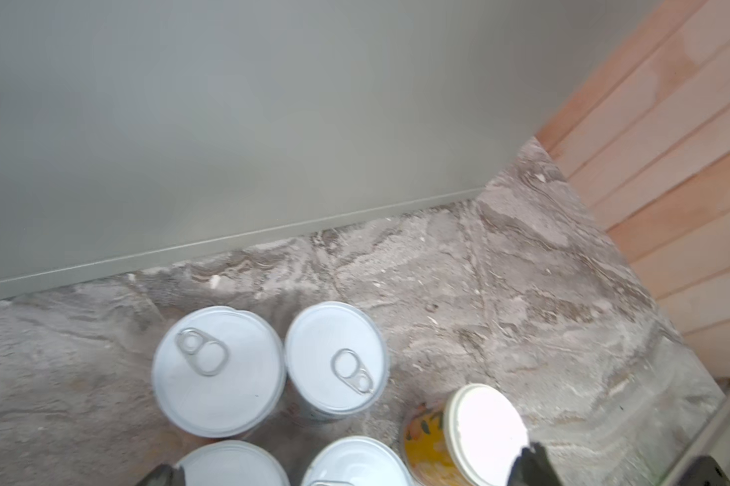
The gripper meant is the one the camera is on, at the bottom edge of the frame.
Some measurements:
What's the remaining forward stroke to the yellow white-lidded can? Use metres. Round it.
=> 0.10 m
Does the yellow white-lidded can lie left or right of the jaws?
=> Right
